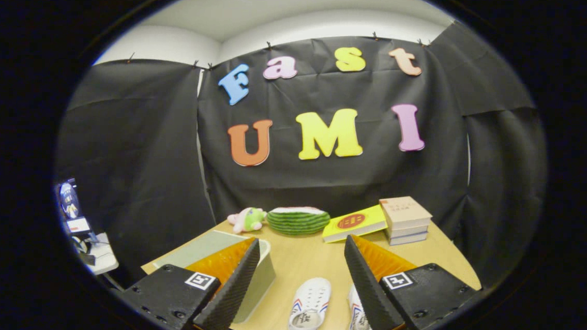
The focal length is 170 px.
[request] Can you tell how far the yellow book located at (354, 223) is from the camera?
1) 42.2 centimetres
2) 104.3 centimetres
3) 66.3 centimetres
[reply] 3
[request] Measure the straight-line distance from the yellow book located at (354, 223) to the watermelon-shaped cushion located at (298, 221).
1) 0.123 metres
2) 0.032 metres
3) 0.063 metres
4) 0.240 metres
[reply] 4
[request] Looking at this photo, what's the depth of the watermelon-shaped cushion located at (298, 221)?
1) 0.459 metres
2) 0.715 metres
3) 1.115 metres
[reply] 2
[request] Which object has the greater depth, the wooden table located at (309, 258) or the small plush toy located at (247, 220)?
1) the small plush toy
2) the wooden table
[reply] 1
